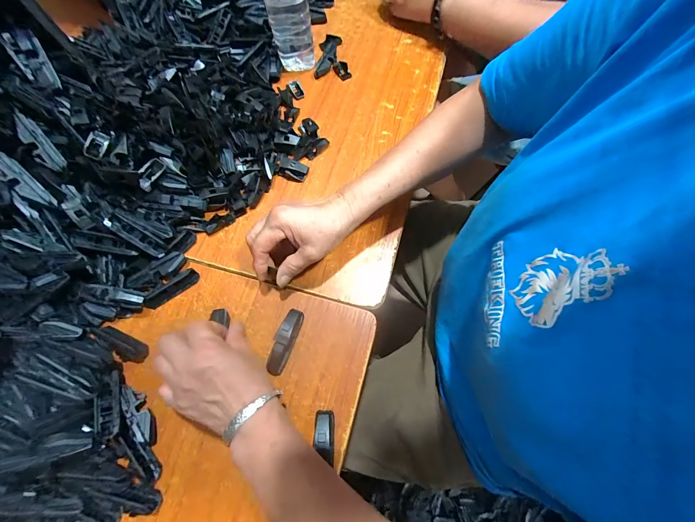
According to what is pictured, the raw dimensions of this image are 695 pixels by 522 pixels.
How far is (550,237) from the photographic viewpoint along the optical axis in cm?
21.9

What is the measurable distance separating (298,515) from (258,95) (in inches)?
20.93

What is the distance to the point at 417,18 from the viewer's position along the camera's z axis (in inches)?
20.72

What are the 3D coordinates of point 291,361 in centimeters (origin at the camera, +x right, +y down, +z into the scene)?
(-6.7, 12.0, 35.3)

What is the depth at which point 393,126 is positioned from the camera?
1.533ft

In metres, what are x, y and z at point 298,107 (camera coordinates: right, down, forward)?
(-0.083, -0.257, 0.492)

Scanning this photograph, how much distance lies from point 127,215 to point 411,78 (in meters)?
0.485

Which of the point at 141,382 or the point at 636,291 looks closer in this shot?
the point at 636,291

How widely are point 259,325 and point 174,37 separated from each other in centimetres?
55.0

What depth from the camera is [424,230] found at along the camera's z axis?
1.711 ft

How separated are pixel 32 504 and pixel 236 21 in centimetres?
72.6

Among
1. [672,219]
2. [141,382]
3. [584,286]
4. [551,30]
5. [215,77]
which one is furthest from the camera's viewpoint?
[215,77]

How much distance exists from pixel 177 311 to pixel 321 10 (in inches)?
24.01

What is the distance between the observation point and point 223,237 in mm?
414

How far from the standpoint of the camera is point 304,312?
0.370m

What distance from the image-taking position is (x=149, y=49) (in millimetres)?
521

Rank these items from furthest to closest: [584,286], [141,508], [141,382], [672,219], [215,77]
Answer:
[215,77]
[141,382]
[141,508]
[584,286]
[672,219]

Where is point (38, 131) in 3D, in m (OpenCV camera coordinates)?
(-0.376, -0.157, 0.358)

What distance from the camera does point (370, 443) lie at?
411 mm

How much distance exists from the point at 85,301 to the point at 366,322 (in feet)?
1.139

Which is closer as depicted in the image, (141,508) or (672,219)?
(672,219)

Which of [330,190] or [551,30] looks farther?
[330,190]

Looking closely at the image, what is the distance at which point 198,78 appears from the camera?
1.516 feet
